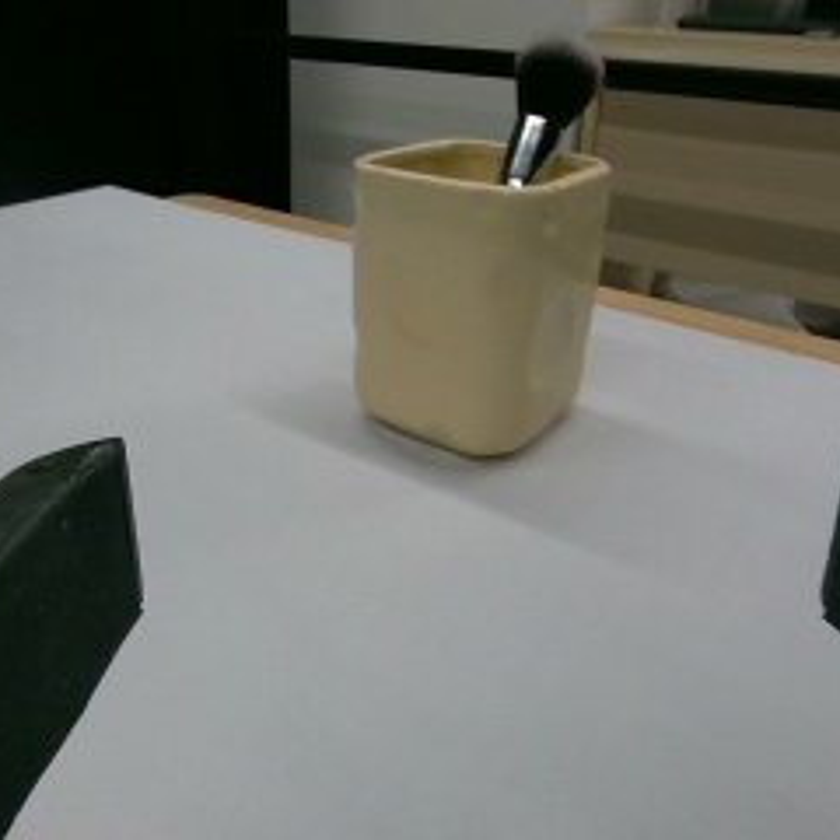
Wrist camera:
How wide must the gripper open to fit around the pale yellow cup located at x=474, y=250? 96 millimetres
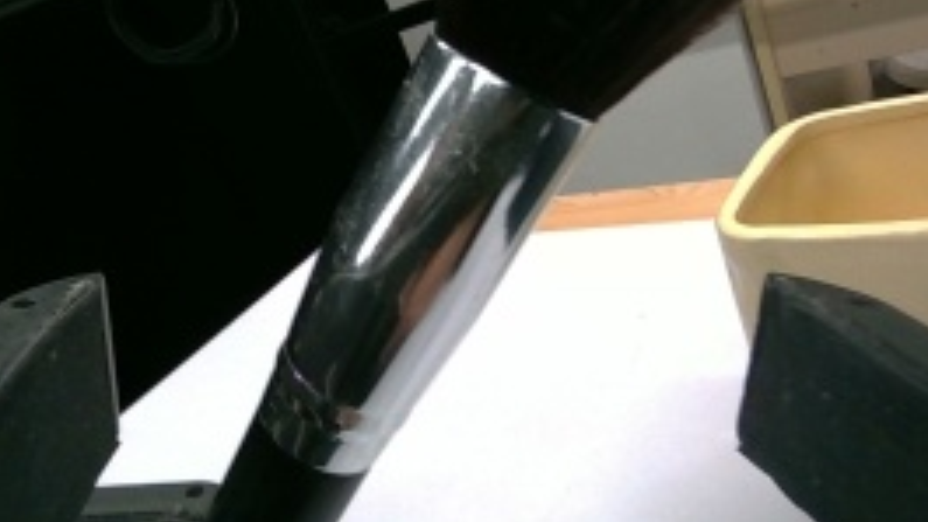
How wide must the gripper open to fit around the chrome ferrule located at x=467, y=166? 19 millimetres
